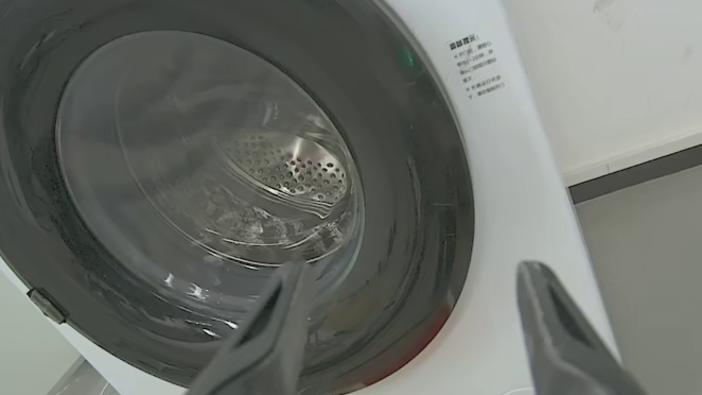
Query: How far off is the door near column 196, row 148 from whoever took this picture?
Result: 54.5 centimetres
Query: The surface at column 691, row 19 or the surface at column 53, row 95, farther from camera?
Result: The surface at column 691, row 19
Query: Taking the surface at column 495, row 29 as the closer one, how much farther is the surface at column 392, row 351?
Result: 11.8 centimetres
